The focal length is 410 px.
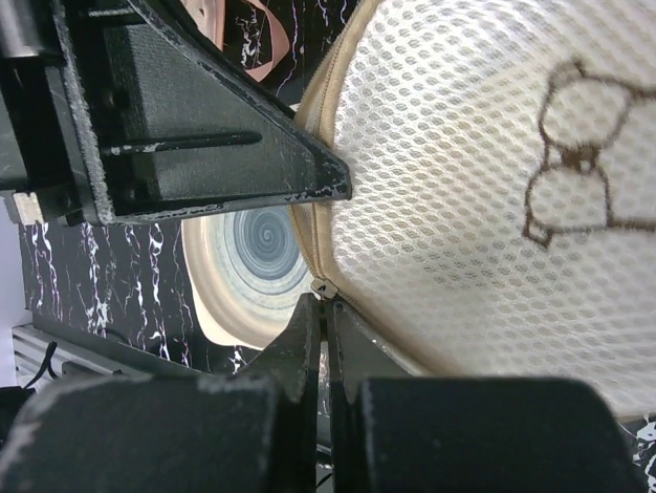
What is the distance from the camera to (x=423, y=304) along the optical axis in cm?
14.1

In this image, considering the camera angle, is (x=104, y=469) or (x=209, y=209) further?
(x=209, y=209)

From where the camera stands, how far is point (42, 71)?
0.405ft

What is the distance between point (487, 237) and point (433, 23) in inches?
2.63

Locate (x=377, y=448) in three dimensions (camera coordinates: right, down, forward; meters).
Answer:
(0.004, 0.016, 0.032)

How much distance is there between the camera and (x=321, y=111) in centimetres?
14.1

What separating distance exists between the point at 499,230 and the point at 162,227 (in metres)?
0.386

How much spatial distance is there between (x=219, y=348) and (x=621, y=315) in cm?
35.5

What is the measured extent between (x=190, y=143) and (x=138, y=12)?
39 mm

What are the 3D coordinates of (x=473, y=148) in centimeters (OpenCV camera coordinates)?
(4.5, -3.0, 12.7)

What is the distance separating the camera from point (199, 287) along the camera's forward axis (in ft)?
1.227

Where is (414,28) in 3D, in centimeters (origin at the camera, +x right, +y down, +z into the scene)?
(2.6, -6.6, 12.4)

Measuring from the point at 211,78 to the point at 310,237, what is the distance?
62 millimetres

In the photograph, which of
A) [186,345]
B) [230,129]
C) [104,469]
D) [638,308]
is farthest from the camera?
[186,345]

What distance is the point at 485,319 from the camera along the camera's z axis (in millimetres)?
133

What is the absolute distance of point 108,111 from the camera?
5.14 inches

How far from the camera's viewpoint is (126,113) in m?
0.135

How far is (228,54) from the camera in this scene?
36.0 cm

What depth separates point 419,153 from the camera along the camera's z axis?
0.438 ft

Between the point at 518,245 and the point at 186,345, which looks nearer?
the point at 518,245

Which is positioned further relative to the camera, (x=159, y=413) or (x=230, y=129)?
(x=230, y=129)

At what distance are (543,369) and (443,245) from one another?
49 mm

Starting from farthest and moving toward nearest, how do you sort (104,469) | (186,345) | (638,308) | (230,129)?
1. (186,345)
2. (230,129)
3. (638,308)
4. (104,469)
